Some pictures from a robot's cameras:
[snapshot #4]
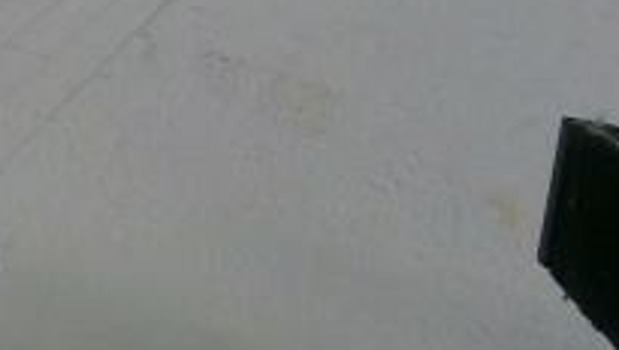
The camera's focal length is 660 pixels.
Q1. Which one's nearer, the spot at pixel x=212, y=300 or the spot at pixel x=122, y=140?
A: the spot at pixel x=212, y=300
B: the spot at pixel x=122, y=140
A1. A: the spot at pixel x=212, y=300

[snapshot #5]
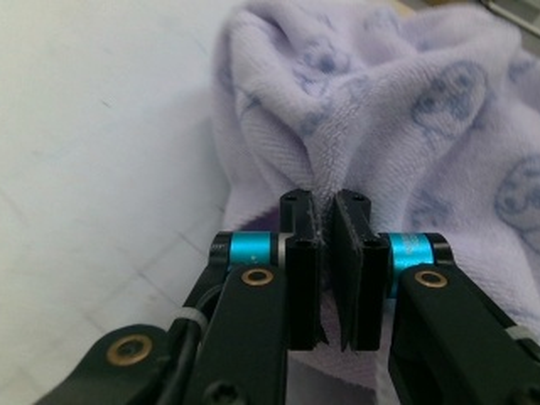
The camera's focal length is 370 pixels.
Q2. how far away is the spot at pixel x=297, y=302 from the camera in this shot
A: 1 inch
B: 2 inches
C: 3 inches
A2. C: 3 inches

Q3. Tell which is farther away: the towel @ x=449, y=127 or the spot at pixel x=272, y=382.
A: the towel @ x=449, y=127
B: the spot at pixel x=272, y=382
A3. A: the towel @ x=449, y=127

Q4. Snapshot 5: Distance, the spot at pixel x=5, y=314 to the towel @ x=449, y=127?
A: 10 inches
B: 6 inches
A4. B: 6 inches

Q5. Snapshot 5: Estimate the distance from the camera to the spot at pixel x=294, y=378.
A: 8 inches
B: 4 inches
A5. B: 4 inches

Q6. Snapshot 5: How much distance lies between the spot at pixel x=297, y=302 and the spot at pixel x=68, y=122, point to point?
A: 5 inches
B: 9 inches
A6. A: 5 inches

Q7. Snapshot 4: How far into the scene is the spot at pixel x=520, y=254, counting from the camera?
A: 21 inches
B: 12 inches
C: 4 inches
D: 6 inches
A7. D: 6 inches

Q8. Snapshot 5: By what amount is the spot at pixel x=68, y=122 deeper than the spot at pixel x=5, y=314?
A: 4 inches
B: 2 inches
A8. B: 2 inches

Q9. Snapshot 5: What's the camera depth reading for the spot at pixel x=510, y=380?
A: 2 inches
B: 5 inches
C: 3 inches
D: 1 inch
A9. A: 2 inches

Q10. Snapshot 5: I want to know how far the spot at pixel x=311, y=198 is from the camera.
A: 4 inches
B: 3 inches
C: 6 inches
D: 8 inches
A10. A: 4 inches

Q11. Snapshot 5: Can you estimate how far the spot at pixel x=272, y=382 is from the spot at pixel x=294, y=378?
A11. 2 inches

